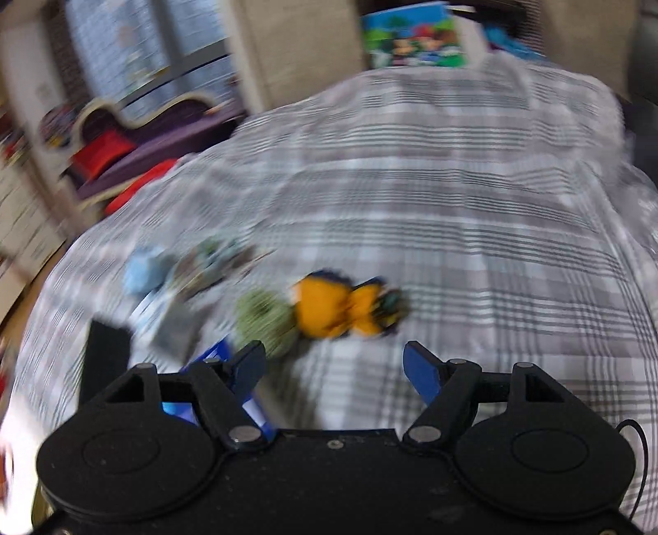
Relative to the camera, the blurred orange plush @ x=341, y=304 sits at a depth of 26 cm.
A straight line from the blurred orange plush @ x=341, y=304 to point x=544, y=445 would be 21 cm long.
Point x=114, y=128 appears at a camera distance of 163 cm.
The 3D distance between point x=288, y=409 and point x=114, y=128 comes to 242 cm.
